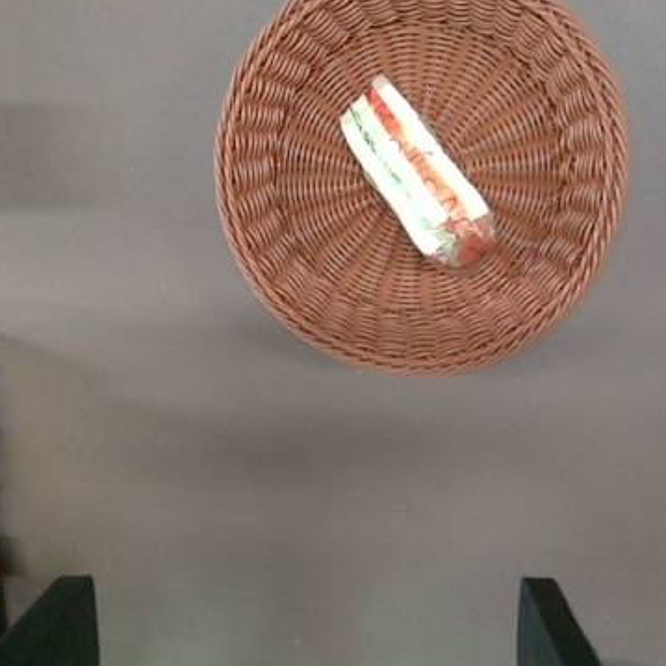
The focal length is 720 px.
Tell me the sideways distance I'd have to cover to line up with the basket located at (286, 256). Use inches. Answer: left by 1.9in
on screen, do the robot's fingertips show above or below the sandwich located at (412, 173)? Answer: below
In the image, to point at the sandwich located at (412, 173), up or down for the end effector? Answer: up
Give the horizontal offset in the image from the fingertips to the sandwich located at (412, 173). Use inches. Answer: right by 1.7in
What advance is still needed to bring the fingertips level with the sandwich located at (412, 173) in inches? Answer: 13.2in
